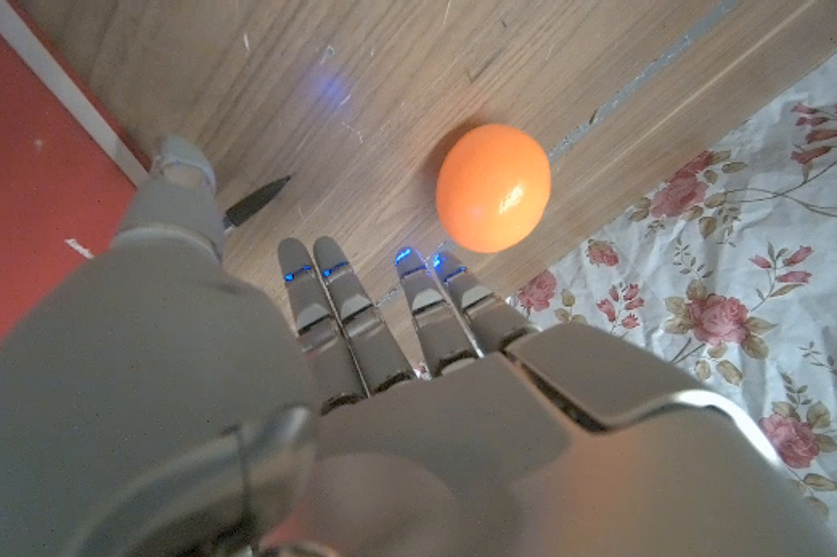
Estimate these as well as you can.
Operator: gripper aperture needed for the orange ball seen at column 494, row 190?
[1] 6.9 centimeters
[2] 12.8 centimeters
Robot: [1]
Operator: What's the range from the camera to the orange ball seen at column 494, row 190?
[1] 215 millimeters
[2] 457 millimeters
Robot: [1]
